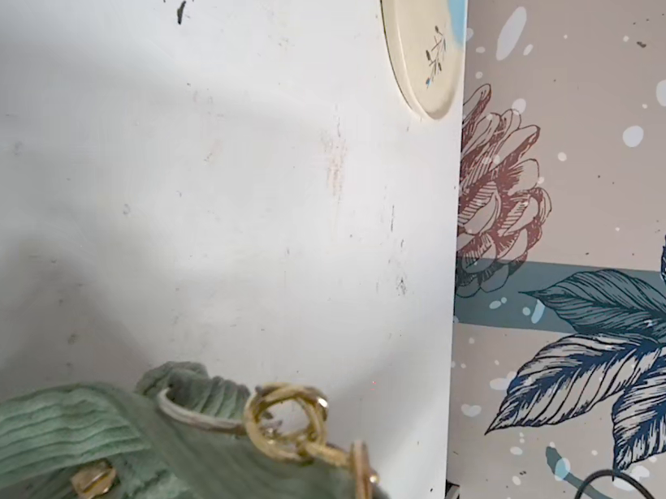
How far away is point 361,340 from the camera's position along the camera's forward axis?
0.437 m

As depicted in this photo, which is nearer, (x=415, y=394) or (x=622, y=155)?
(x=415, y=394)

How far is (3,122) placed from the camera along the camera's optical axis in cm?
17.9

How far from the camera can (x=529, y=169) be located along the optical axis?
27.68 inches

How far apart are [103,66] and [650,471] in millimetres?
723

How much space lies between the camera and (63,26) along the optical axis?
196 mm

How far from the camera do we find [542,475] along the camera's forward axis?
712 millimetres

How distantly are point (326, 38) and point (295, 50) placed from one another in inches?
1.69

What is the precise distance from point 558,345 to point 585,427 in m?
0.104

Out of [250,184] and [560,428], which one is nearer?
[250,184]

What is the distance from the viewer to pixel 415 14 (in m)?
0.478

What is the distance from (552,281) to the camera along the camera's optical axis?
69.4cm

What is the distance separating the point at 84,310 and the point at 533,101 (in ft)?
2.089

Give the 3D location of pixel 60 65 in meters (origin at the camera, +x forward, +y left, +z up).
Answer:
(0.196, 0.092, 0.059)

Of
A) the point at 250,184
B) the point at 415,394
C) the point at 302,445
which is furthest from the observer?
the point at 415,394

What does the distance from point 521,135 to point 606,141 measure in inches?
4.10

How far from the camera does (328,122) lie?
36.6cm

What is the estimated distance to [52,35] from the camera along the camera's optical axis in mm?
192

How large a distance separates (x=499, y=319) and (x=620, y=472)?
233 millimetres

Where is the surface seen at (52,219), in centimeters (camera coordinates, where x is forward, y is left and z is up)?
(19.6, 9.5, 0.9)

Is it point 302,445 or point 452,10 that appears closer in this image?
point 302,445

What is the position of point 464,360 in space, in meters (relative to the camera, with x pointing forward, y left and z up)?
(0.756, -0.187, -0.147)

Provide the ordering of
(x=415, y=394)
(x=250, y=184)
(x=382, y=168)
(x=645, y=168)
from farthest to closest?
1. (x=645, y=168)
2. (x=415, y=394)
3. (x=382, y=168)
4. (x=250, y=184)
